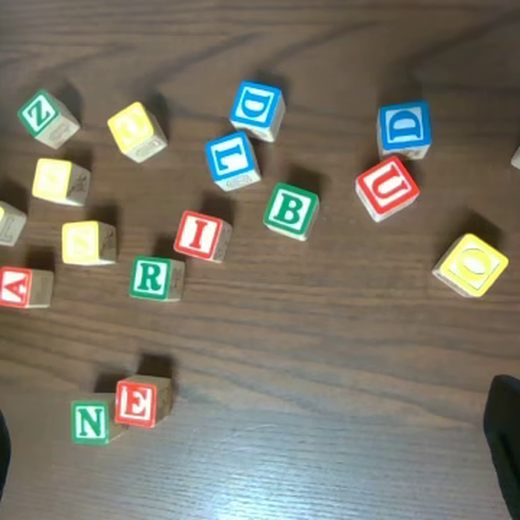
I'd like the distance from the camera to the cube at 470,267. 0.288 m
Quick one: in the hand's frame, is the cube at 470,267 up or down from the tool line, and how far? down by 0.054 m
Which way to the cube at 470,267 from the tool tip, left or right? right
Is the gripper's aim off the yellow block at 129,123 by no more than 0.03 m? no
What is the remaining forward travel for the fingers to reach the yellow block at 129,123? 0.289 m
